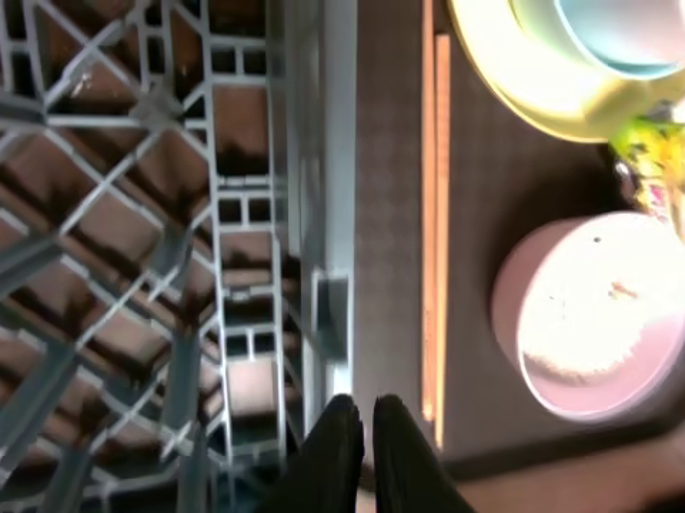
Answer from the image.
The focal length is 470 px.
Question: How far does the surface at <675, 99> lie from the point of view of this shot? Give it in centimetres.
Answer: 25.4 centimetres

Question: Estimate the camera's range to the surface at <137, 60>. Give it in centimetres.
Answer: 19.7 centimetres

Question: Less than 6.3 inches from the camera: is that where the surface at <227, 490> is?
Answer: No

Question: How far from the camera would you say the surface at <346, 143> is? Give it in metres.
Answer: 0.141 metres

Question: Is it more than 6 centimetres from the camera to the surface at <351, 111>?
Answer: Yes

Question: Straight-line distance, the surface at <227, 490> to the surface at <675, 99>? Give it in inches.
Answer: 13.0 inches

